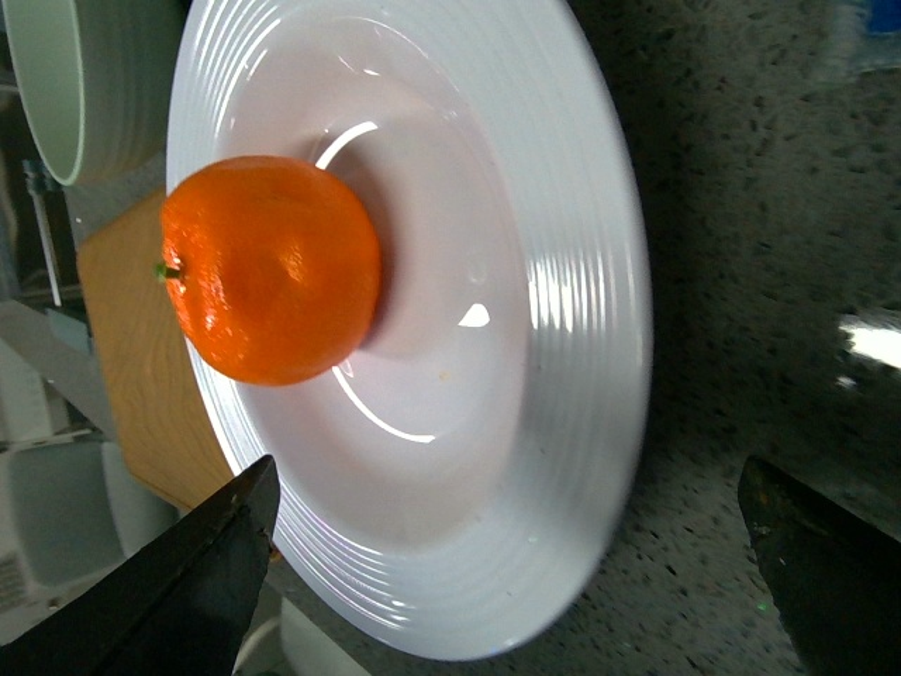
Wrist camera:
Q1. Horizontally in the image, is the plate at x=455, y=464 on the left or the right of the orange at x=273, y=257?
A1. Right.

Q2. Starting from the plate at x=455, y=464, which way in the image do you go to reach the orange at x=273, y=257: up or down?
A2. Up.

